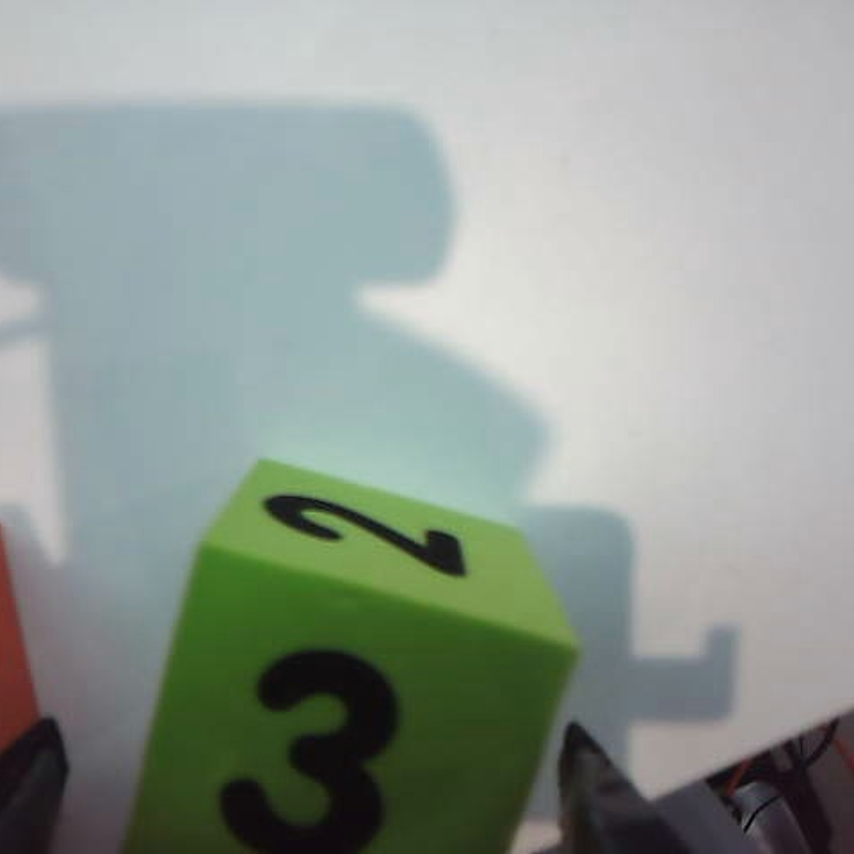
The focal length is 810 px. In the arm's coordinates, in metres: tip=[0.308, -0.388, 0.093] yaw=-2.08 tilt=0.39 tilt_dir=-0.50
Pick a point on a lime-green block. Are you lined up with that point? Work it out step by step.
Lime-green block: at (374, 653)
Going straight down, the gripper lands at: (314, 720)
Error right in the image ≈ 0.008 m
Error up in the image ≈ 0.009 m
Image right, in the arm's axes = (cos(yaw), sin(yaw)) = (cos(-2.08), sin(-2.08)) = (-0.487, -0.873)
Image up, in the arm's axes = (-sin(yaw), cos(yaw)) = (0.873, -0.487)
Move = error right * image right + error up * image up = 0.008 * (-0.487, -0.873) + 0.009 * (0.873, -0.487) = (0.004, -0.011) m
Target = tip + move = (0.308, -0.388) + (0.004, -0.011) = (0.312, -0.399) m
Distance to move = sqrt(0.004^2 + (-0.011)^2) = 0.012 m
Lined up (within 0.02 m)? 0.012 < 0.02, so yes
